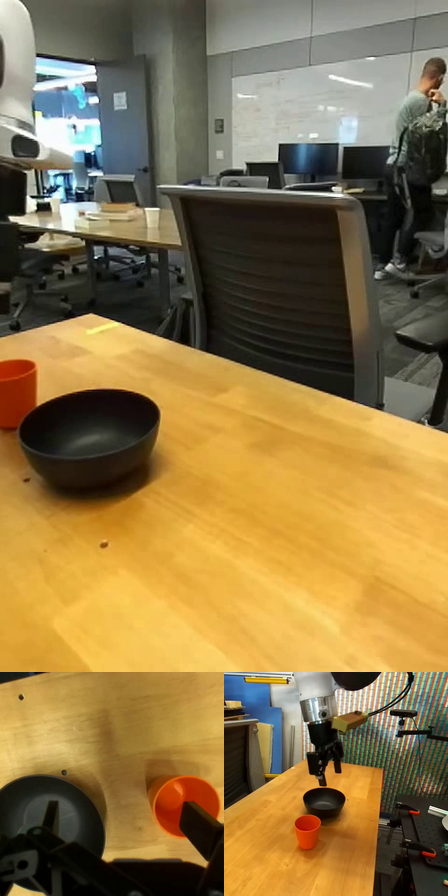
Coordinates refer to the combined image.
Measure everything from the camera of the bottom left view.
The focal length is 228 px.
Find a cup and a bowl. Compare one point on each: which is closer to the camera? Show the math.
Cup: pixel (202, 793), depth ≈ 30.4 cm
Bowl: pixel (84, 811), depth ≈ 35.4 cm
Comparison: 30.4 < 35.4
Answer: cup
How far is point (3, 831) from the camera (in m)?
0.357
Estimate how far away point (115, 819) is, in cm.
37.0
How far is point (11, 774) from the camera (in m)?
0.374
